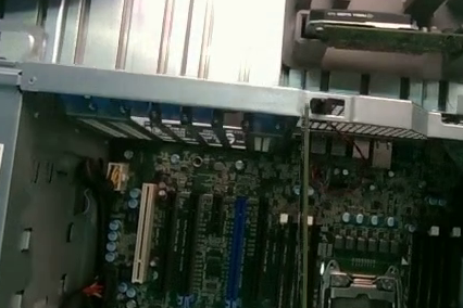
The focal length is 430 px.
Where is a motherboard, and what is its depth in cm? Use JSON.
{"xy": [204, 266], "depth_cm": 38.3}
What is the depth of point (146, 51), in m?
0.41
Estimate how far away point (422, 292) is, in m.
0.39
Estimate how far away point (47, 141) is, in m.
0.27
